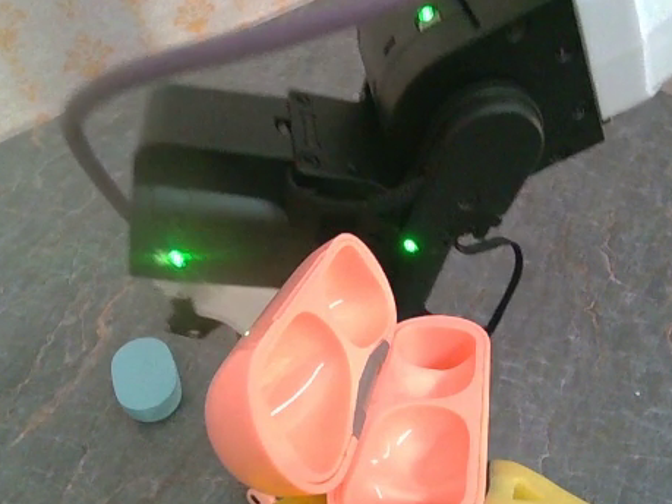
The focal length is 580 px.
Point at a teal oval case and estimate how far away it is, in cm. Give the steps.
Pixel: (147, 378)
Edges: (115, 391), (177, 370)
Size in the image = √((177 - 115)² + (391 - 370)²) = 65 px
Actual size ≈ 4.1 cm
Depth = focal length × actual size / size in the image = 580 × 4.1 / 65 = 36.6 cm
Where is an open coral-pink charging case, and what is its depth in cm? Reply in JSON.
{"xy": [409, 488], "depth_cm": 8.1}
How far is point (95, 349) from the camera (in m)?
0.428
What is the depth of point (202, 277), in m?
0.200
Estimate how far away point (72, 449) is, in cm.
37.8
